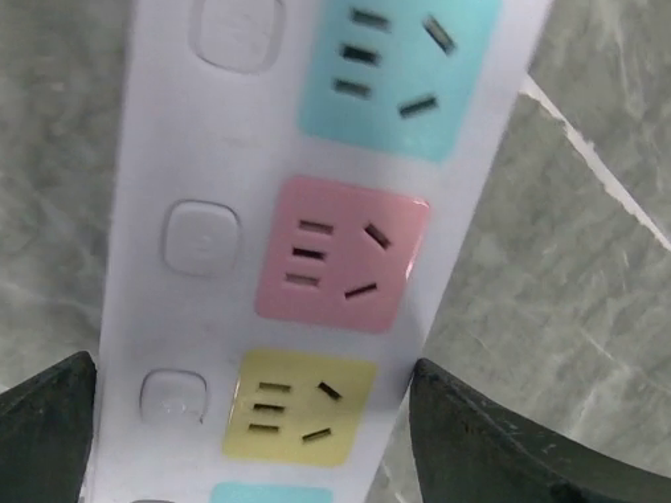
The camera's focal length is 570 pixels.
> am I lined up on the power strip to within 3 cm
Yes or no?
No
> How far does the TCP still need to travel forward to reach the level of the power strip?
1.9 cm
